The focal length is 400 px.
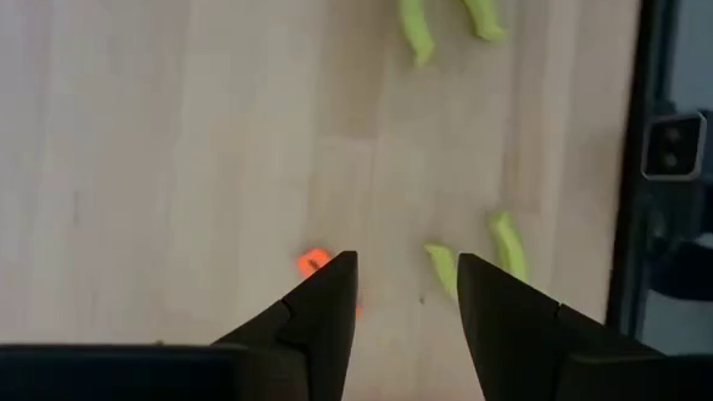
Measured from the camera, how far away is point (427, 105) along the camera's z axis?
288mm

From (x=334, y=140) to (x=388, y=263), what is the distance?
0.321 ft

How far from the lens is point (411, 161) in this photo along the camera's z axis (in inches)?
11.36

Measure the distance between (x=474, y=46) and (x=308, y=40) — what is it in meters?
0.122

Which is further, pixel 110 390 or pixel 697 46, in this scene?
pixel 697 46

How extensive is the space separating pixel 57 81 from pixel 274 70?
152 mm

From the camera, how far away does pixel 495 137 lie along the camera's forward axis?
0.290m

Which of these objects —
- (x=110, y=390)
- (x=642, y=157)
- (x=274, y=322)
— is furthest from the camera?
(x=642, y=157)

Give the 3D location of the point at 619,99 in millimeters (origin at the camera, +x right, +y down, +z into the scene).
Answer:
(201, -77, 292)

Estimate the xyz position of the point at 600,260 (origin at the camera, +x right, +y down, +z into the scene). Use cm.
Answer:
(18.7, 4.6, 29.4)

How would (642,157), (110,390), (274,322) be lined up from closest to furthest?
(110,390) < (274,322) < (642,157)

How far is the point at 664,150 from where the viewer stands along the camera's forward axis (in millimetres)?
262

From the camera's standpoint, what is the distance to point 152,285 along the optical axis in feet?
0.939

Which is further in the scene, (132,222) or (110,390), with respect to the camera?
(132,222)

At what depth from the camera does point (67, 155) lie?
0.283 metres

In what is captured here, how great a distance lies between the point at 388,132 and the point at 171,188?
16.1cm

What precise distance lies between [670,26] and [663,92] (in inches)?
1.99

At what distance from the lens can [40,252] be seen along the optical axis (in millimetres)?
284

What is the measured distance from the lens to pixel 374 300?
290 mm

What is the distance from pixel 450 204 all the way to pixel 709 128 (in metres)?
0.167

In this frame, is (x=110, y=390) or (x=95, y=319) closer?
(x=110, y=390)

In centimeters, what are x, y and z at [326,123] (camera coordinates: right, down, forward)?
(-2.2, -5.5, 28.6)

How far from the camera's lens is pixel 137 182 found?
11.20 inches
